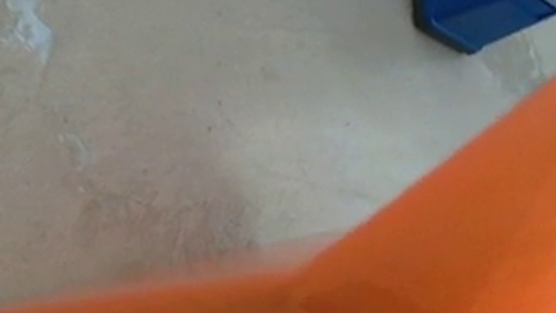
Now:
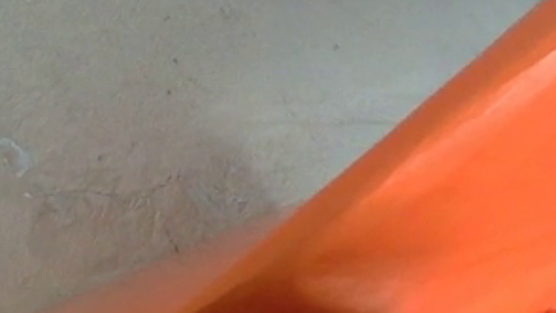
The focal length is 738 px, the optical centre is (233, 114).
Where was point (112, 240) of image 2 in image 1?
[141, 246]
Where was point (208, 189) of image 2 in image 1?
[225, 221]
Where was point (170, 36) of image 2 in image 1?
[218, 80]
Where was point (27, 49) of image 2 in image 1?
[104, 62]
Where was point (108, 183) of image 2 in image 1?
[147, 195]
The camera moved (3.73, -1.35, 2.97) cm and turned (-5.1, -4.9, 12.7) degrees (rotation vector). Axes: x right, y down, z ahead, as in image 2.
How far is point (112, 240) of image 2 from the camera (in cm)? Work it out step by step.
Match in image 1: (141, 246)
Lens distortion: small
Without the rotation = (141, 246) rotated by (5.1, 4.9, -12.7) degrees = (228, 189)
Disparity in x = 228 - 112 = 116 px
Pixels from centre = 228 - 233 = -5 px
Depth = (focal length × move right - pixels from centre × move ahead) / disparity = (738 × 3.73 - (-5) × 2.97) / 116 = (2752.74 - (-14.85)) / 116 = 2767.59 / 116 = 23.9 cm
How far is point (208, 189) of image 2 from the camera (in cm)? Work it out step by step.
Match in image 1: (225, 221)
Lens distortion: small
Without the rotation = (225, 221) rotated by (5.1, 4.9, -12.7) degrees = (304, 148)
Disparity in x = 304 - 208 = 96 px
Pixels from centre = 304 - 233 = 71 px
Depth = (focal length × move right - pixels from centre × move ahead) / disparity = (738 × 3.73 - 71 × 2.97) / 96 = (2752.74 - 210.87) / 96 = 2541.87 / 96 = 26.5 cm
